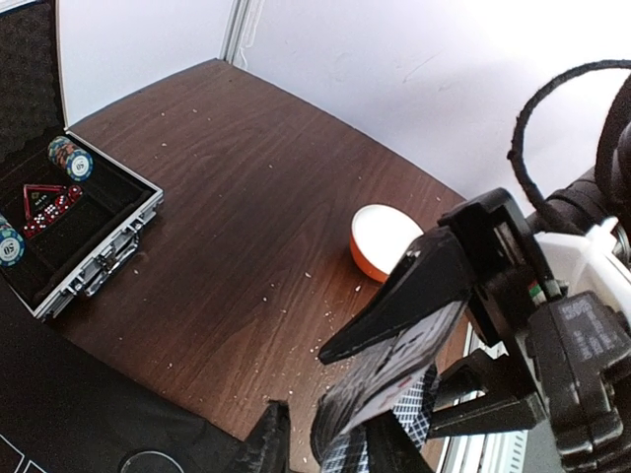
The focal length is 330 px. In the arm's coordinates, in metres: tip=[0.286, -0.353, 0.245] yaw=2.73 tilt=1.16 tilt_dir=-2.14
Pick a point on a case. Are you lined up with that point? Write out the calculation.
Case: at (69, 260)
Where the gripper would land if lowered vertically: (327, 415)
Gap right in the image ≈ -0.203 m
Gap up in the image ≈ 0.133 m
Image right, in the arm's axes = (cos(yaw), sin(yaw)) = (cos(2.73), sin(2.73)) = (-0.916, 0.400)
Image up, in the arm's axes = (-sin(yaw), cos(yaw)) = (-0.400, -0.916)
Move = gap right · image right + gap up · image up = -0.203 · (-0.916, 0.400) + 0.133 · (-0.400, -0.916) = (0.133, -0.203) m
Goal = tip + move = (0.286, -0.353) + (0.133, -0.203) = (0.419, -0.556) m
Distance to move = √(0.133² + (-0.203)²) = 0.243 m
Lined up (within 0.02 m)? 0.243 ≥ 0.02, so no
